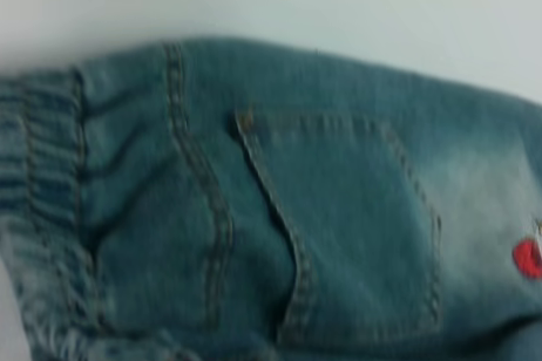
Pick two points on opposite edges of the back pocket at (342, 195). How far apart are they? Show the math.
True size: about 12.3 cm
Edges: (327, 113), (371, 343)
Size in the image = sqrt((371 - 327)^2 + (343 - 113)^2) = 234 px
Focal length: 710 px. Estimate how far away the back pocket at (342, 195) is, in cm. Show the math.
Distance = focal length * true size / size in the image = 710 * 12.3 / 234 = 37.3 cm
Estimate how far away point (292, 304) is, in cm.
33.2
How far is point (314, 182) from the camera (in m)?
0.37
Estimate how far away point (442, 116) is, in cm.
44.1
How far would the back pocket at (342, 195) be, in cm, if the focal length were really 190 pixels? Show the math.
Distance = focal length * true size / size in the image = 190 * 12.3 / 234 = 10.0 cm
